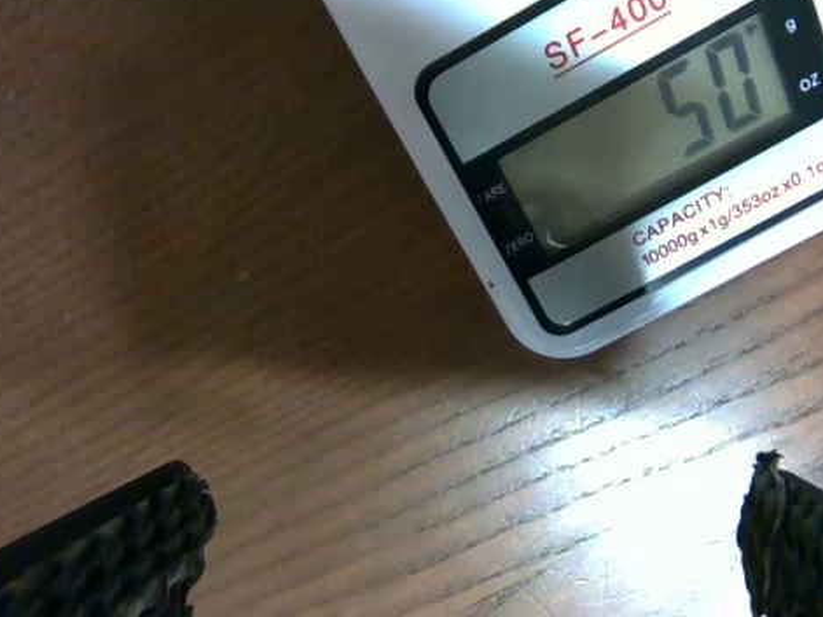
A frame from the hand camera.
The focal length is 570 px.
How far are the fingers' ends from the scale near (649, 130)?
73 millimetres
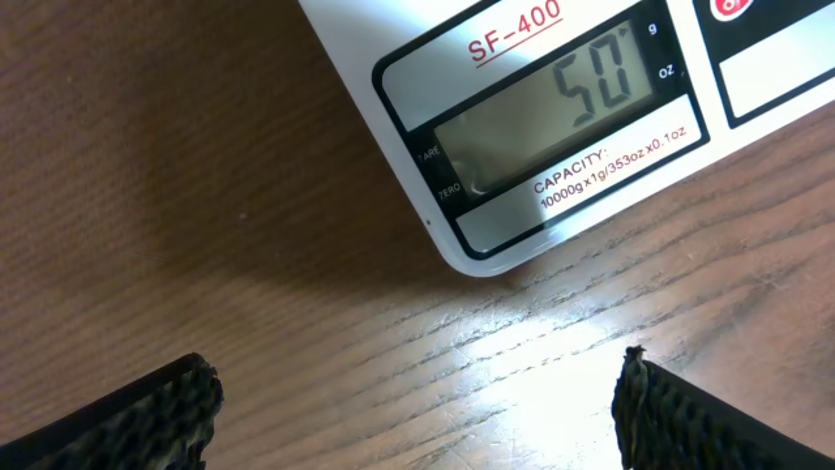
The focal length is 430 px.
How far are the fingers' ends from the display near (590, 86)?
82 millimetres
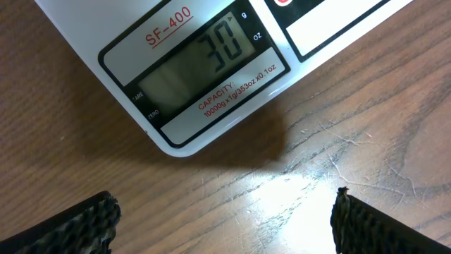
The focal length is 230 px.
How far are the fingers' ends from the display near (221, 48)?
69 millimetres
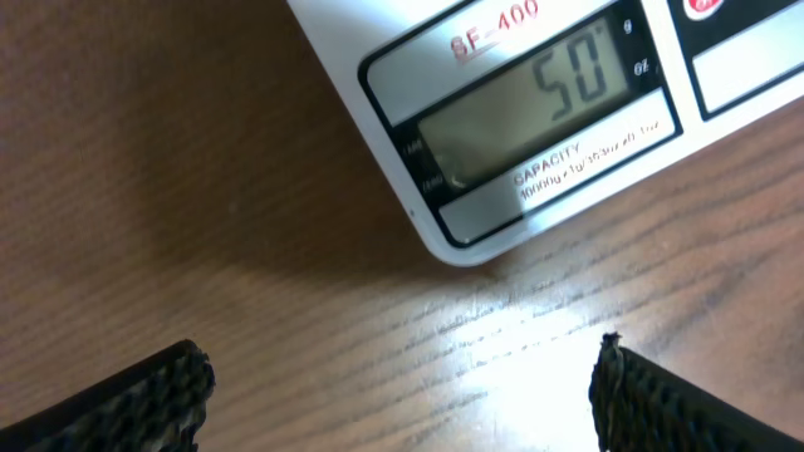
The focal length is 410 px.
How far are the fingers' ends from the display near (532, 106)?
73 millimetres
